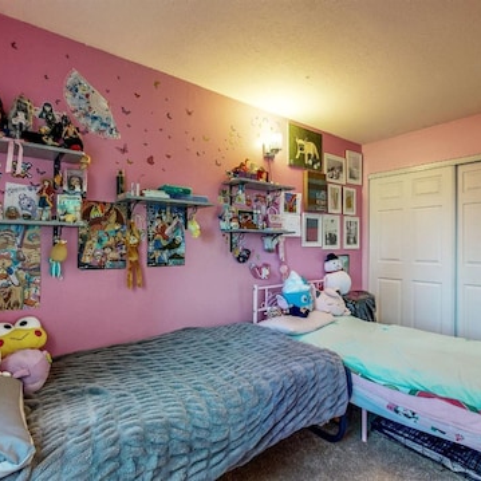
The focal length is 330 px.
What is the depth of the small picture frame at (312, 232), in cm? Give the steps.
Endpoints: (312, 213), (311, 247)
Physical size ≈ 32.0 cm
Apparent size = sqrt((312 - 311)^2 + (247 - 213)^2) = 34 px
Distance = focal length * physical size / apparent size = 330 * 32.0 / 34 = 310.6 cm
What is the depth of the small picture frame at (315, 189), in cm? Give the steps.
Endpoints: (315, 171), (315, 212)
Physical size ≈ 39.9 cm
Apparent size = 212 - 171 = 41 px
Distance = focal length * physical size / apparent size = 330 * 39.9 / 41 = 321.1 cm
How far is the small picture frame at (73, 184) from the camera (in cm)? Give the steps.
Endpoints: (80, 168), (80, 195)
Physical size ≈ 14.9 cm
Apparent size = 195 - 168 = 27 px
Distance = focal length * physical size / apparent size = 330 * 14.9 / 27 = 182.1 cm
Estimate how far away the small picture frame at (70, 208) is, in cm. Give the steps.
Endpoints: (68, 193), (68, 222)
Physical size ≈ 15.4 cm
Apparent size = 222 - 193 = 29 px
Distance = focal length * physical size / apparent size = 330 * 15.4 / 29 = 175.2 cm
